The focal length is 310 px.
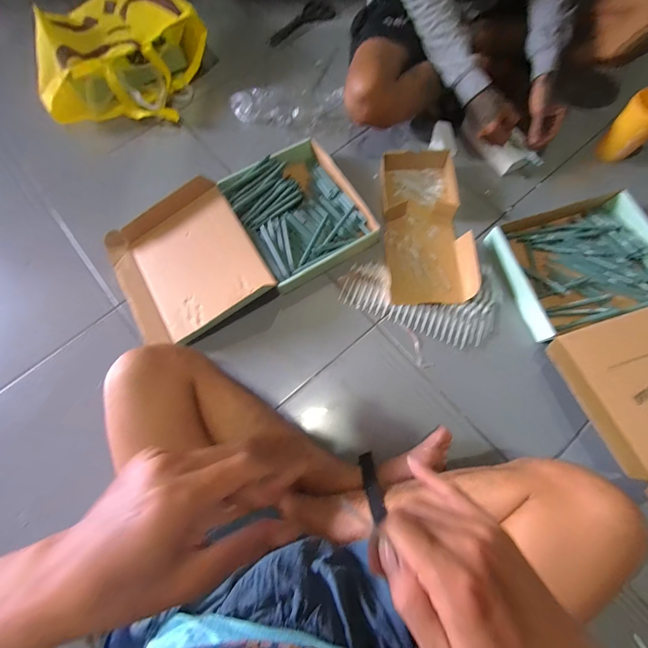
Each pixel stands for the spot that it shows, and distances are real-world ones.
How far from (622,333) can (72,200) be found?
3.994ft

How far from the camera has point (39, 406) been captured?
0.702 metres

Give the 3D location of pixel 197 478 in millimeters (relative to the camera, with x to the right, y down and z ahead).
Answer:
(-71, 87, 176)

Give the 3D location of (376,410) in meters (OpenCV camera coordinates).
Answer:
(0.101, 0.167, 0.604)

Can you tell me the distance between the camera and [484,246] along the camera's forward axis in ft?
2.293

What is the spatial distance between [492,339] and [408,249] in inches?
10.21

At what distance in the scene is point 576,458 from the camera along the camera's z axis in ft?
1.794

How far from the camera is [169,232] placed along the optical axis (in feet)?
2.316

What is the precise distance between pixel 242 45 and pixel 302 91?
0.492m

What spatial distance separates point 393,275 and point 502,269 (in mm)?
229

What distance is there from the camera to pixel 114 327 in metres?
0.716

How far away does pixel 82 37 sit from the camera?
2.876 feet

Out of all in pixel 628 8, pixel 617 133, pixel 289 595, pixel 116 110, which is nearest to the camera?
pixel 289 595

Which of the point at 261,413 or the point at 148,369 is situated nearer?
the point at 148,369

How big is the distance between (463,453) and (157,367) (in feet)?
1.755

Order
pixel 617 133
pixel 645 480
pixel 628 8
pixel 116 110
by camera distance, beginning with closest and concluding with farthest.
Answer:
1. pixel 645 480
2. pixel 628 8
3. pixel 617 133
4. pixel 116 110

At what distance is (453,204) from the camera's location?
0.688 metres

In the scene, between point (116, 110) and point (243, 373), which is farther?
point (116, 110)

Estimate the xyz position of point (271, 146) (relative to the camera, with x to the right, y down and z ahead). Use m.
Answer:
(-0.137, -0.466, 0.821)

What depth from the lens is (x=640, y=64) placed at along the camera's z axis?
2.884 feet

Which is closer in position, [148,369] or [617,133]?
[148,369]

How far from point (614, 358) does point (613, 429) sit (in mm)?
132

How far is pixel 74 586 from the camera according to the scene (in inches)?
6.30
